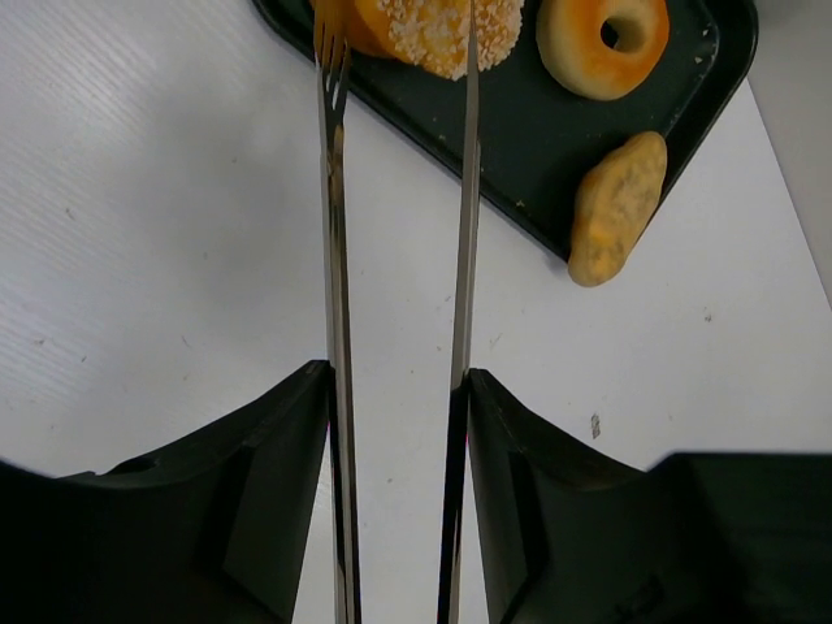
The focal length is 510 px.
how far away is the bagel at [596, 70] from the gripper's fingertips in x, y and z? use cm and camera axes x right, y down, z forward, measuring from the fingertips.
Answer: (12.3, -17.7, 18.1)
